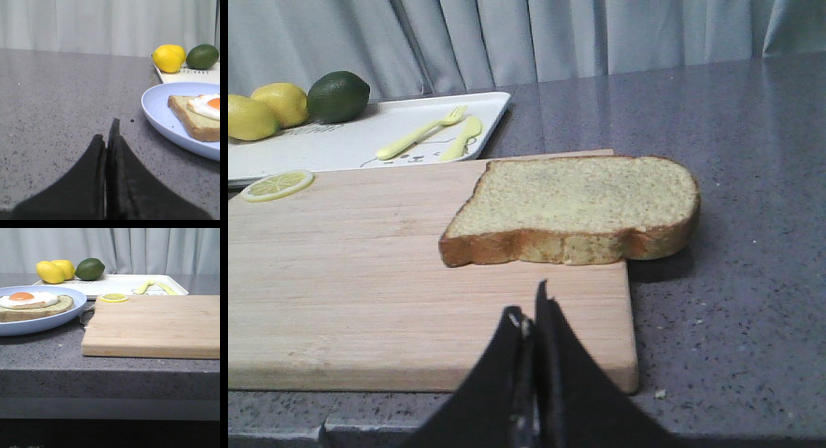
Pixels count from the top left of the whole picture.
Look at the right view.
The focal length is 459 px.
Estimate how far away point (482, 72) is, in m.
0.746
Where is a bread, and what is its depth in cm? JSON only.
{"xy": [578, 210], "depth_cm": 26.9}
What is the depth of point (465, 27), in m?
0.711
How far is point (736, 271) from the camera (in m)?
0.252
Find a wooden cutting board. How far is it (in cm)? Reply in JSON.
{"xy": [351, 281], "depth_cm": 26.1}
